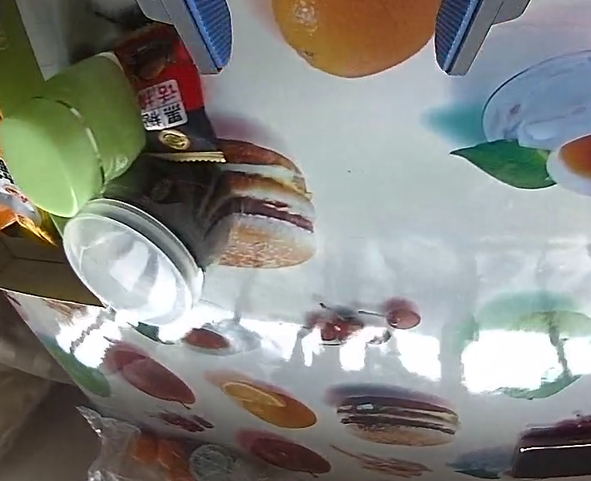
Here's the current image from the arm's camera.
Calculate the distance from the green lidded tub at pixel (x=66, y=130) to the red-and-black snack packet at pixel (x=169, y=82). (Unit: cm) 4.7 cm
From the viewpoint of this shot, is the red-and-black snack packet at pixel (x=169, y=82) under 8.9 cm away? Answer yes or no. no
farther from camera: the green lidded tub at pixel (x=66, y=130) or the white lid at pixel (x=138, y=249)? the white lid
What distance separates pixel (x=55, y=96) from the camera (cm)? 17.1 cm
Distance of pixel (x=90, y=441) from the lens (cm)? 67.0 cm
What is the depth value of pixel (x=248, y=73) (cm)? 19.1 cm
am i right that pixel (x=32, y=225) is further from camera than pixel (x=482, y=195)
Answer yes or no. yes
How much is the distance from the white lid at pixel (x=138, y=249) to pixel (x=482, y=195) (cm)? 14.8 cm
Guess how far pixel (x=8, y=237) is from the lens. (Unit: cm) 33.7 cm
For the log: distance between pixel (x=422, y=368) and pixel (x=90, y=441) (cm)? 60.6 cm
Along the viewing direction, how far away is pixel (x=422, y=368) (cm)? 29.0 cm
